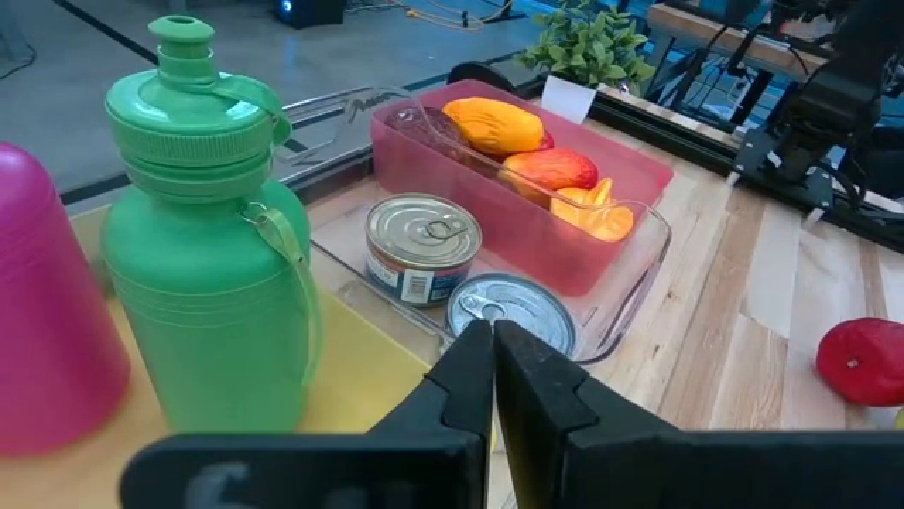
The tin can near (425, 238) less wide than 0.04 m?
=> no
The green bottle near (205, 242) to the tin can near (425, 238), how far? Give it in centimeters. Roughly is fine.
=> 19 cm
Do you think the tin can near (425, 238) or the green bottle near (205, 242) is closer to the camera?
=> That's the green bottle.
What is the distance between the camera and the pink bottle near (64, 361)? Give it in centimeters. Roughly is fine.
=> Roughly 20 cm.
